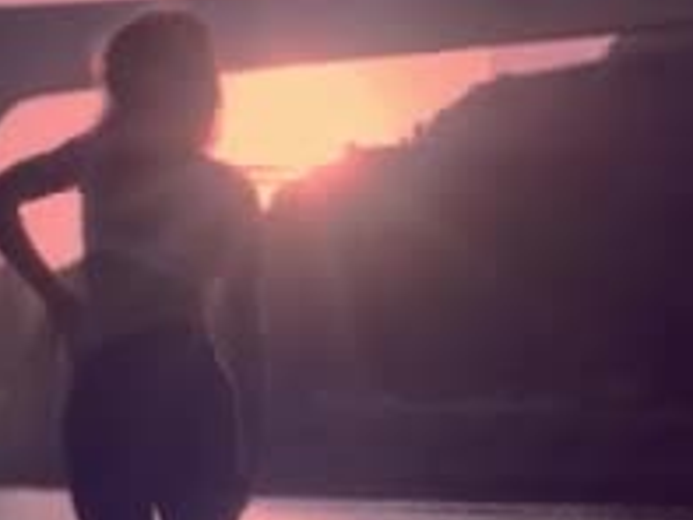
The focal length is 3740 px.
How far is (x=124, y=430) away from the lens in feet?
38.2

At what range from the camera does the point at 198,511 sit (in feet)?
38.6

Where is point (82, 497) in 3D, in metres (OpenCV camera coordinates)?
(-0.83, 0.75, 11.75)

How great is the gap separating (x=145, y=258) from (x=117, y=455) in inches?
24.6

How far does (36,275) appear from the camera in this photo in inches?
476

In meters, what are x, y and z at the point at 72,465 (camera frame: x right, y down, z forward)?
(-0.86, 0.65, 11.74)

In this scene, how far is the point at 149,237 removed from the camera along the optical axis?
38.5 ft

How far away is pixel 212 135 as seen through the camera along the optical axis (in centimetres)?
1183

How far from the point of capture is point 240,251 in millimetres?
11875

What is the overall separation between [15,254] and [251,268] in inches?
31.8

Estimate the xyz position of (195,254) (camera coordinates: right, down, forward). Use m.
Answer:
(-0.48, -0.02, 11.74)

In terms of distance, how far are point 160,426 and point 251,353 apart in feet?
1.38

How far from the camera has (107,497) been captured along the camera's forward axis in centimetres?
1173

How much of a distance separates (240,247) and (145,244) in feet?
1.08

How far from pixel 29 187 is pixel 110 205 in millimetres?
332

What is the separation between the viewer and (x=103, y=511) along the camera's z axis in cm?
1175

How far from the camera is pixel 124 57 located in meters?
11.7

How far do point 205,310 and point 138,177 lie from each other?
0.49m
